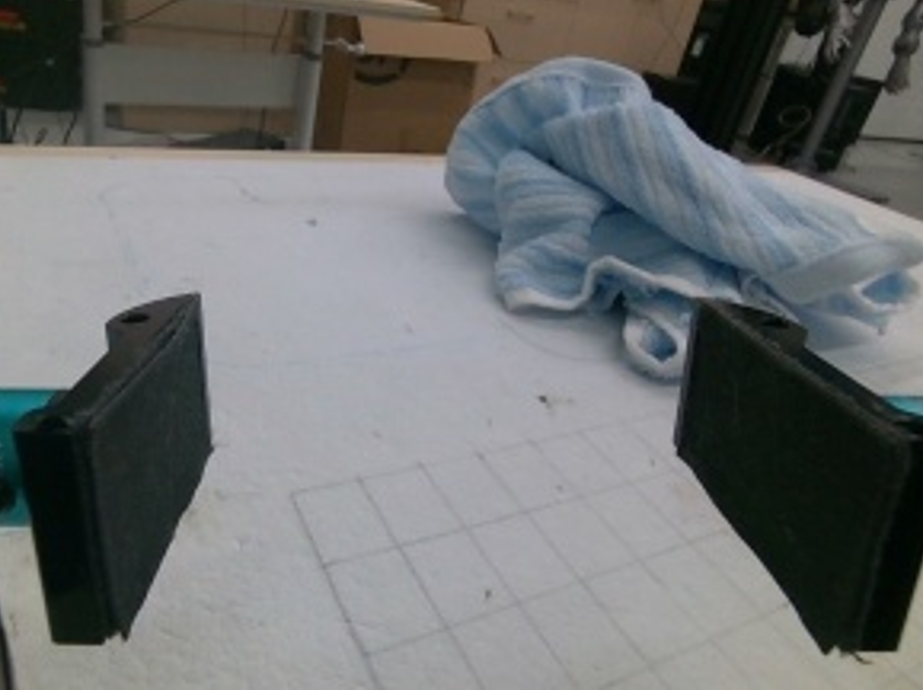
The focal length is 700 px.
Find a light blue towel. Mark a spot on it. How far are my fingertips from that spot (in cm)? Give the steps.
Where the fingertips would meet: pixel (436, 352), depth ≈ 11.4 cm
Light blue towel: pixel (662, 212), depth ≈ 28.3 cm
Ahead = object depth - fingertip depth = 28.3 - 11.4 = 16.9 cm
Right of the fingertips ≈ 10.7 cm
Down from the fingertips ≈ -4.6 cm
Total distance = √(ahead² + right² + down²) = √(16.9² + 10.7² + (-4.6)²) = 20.5 cm
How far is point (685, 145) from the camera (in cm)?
29.1
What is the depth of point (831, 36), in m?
2.971
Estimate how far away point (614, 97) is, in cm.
32.9
